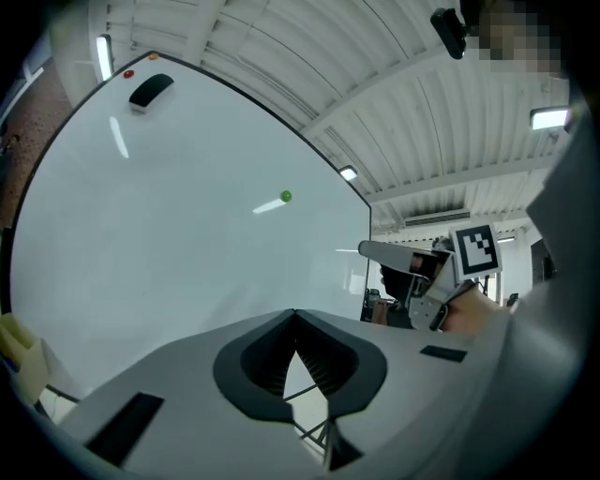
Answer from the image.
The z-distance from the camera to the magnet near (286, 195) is 15.0 inches.
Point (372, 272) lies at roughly 176.0 inches from the camera.
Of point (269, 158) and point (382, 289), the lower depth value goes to point (269, 158).
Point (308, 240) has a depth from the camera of 16.8 inches.
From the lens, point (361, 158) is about 70.4 inches away.
